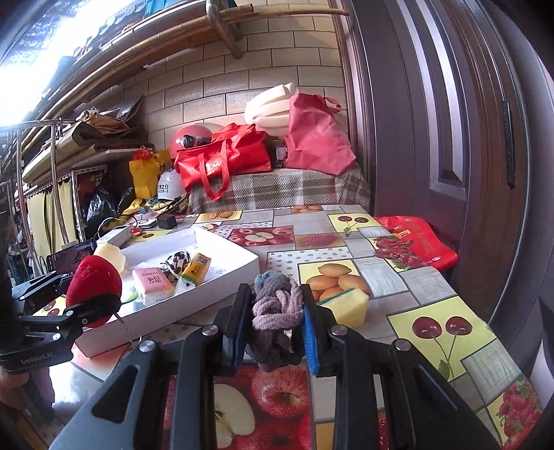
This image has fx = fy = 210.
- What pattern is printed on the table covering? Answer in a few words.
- Fruit pictures and grey tiles
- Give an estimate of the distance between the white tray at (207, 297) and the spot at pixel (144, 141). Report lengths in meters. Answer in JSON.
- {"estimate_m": 1.247}
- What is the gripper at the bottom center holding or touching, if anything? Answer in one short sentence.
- A knotted grey and dusty-pink rope or cloth item is between its black fingers.
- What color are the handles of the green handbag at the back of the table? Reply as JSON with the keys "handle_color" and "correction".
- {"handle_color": "red", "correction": "The handbag is red, not green."}
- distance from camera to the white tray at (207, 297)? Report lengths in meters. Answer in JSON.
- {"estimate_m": 0.269}
